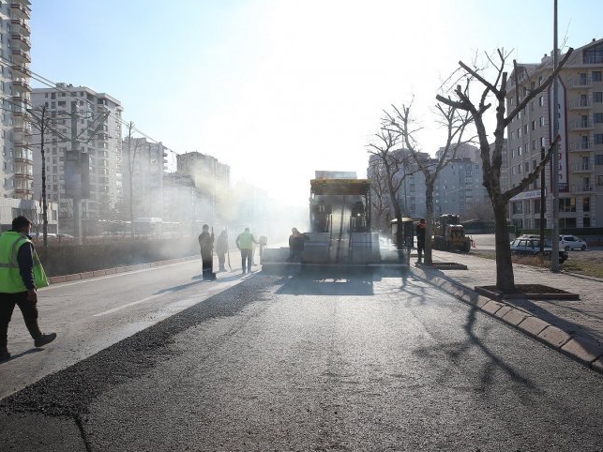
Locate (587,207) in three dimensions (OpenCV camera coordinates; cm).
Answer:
(3355, -215, 6004)

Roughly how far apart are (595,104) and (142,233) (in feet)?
178

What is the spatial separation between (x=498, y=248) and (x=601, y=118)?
58986mm

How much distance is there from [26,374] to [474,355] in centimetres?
496

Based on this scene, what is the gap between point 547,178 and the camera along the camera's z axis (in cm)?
5504

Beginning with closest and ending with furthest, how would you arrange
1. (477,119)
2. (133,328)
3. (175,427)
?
(175,427) < (133,328) < (477,119)

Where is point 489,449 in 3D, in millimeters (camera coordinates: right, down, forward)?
(1247, 1486, 3421)

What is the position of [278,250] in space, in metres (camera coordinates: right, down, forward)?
(-0.84, 0.93, 19.47)

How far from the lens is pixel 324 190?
19.4 metres

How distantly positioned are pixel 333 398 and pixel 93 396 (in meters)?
2.12

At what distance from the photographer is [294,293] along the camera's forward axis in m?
12.4

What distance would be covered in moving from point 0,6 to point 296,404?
73437mm

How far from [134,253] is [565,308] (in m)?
20.9

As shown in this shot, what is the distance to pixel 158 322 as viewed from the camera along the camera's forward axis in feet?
27.5

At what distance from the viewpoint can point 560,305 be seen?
9843mm

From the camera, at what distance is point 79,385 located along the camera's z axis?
493cm

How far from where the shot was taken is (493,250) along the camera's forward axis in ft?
138

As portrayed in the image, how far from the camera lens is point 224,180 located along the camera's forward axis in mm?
71044

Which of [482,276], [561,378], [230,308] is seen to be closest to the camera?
[561,378]

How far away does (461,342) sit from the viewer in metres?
6.88

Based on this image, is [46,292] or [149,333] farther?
[46,292]

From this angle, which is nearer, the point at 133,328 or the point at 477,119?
the point at 133,328

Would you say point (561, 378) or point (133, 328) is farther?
point (133, 328)
